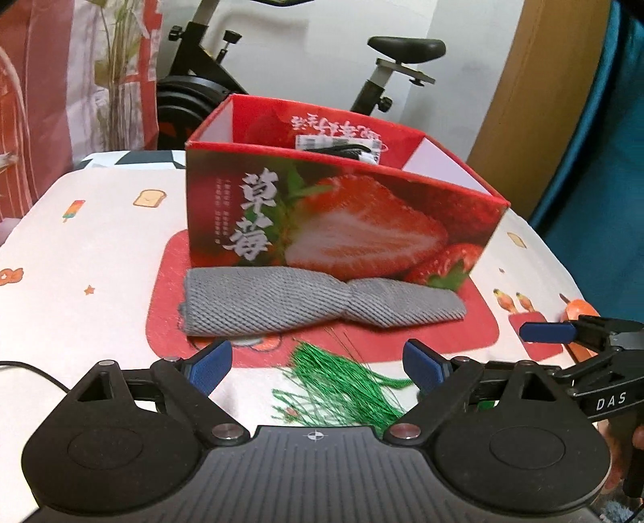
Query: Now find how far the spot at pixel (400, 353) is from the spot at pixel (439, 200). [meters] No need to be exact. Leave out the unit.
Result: 0.14
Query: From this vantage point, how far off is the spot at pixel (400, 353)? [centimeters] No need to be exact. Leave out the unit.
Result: 27
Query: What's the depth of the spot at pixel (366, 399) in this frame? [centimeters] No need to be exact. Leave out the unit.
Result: 23
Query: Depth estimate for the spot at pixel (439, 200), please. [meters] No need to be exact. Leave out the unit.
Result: 0.25
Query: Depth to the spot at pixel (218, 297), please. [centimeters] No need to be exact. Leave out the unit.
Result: 23
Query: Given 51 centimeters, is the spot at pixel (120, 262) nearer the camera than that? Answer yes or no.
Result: Yes
